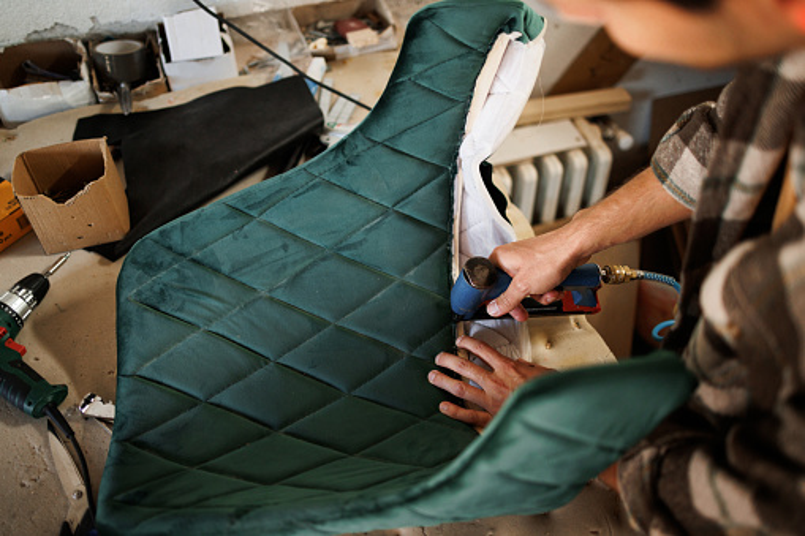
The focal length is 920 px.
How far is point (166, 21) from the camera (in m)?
1.615
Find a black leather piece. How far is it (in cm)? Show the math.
Location: (203, 149)
Opposite edges: (92, 247), (313, 101)
Span in pixels = √((313 - 92)² + (247 - 101)²) = 265 px
Physical span ≈ 44.0 cm
Distance from the camera = focal length × physical span / span in pixels = 920 × 44.0 / 265 = 152.8 cm
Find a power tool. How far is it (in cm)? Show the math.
Location: (570, 302)
Opposite edges: (451, 293), (677, 283)
Span in pixels = √((677 - 451)² + (293 - 283)²) = 226 px
Physical span ≈ 29.8 cm
Distance from the camera = focal length × physical span / span in pixels = 920 × 29.8 / 226 = 121.3 cm
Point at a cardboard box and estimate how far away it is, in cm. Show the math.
Location: (71, 195)
Opposite edges: (24, 152), (119, 239)
Span in pixels = √((119 - 24)² + (239 - 152)²) = 129 px
Physical span ≈ 19.2 cm
Distance from the camera = focal length × physical span / span in pixels = 920 × 19.2 / 129 = 136.9 cm
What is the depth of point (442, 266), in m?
1.273
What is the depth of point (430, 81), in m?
1.325
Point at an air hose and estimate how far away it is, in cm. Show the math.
Location: (639, 275)
Opposite edges: (604, 266), (672, 321)
Span in pixels = √((672 - 604)² + (321 - 266)²) = 87 px
Physical span ≈ 12.4 cm
Distance from the camera = focal length × physical span / span in pixels = 920 × 12.4 / 87 = 131.1 cm
